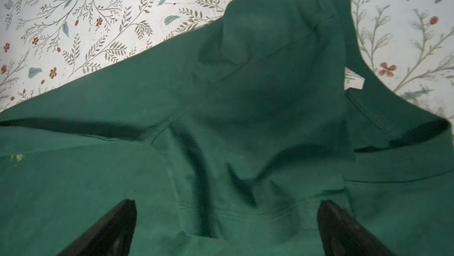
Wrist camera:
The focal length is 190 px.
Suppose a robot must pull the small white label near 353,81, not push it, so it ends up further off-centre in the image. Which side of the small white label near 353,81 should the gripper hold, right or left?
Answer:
Right
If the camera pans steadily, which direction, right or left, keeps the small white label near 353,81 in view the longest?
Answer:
Right
